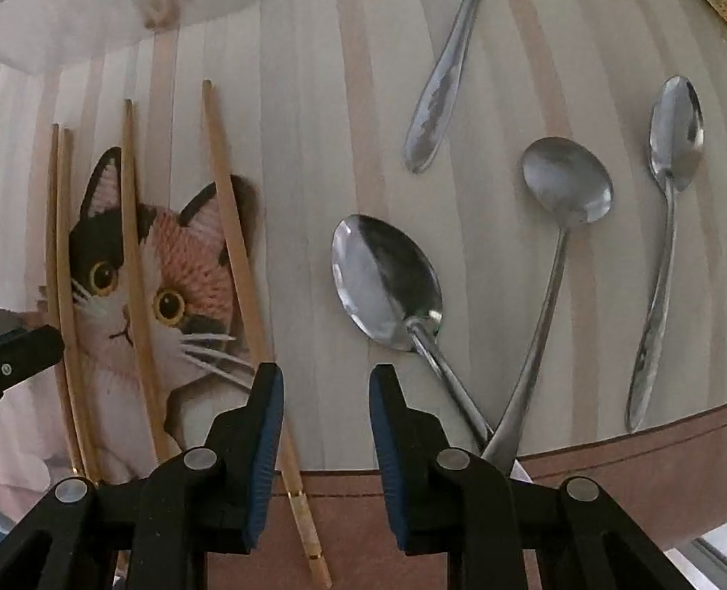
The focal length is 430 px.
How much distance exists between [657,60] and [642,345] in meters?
0.15

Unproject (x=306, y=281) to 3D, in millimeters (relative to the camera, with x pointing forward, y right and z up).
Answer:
(174, -23, 5)

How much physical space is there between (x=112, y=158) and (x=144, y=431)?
0.444ft

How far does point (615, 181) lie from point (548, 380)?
9.4 cm

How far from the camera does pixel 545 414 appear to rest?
0.554 feet

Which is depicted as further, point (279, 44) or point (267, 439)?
point (279, 44)

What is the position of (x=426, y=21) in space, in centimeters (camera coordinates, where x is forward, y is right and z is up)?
(17.1, 3.2, 12.7)

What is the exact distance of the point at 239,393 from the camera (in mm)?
176

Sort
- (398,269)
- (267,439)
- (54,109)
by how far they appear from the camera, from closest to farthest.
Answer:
(267,439) < (398,269) < (54,109)

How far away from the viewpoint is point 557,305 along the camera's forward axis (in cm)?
16.9

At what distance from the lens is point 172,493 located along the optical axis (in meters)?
0.06

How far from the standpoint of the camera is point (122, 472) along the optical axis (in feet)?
0.59

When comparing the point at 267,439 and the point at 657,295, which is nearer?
the point at 267,439

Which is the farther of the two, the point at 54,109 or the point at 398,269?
the point at 54,109

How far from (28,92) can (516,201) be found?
283 mm

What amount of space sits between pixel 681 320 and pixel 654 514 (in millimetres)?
101

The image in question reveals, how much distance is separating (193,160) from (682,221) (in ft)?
0.77

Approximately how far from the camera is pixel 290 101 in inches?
6.86

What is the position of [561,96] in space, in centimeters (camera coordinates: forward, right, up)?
(16.8, 9.3, 8.9)

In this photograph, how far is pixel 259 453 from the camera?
0.270 feet

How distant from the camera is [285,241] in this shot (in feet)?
0.57

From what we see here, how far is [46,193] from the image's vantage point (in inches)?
7.15

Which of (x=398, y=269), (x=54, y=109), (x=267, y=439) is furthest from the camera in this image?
(x=54, y=109)
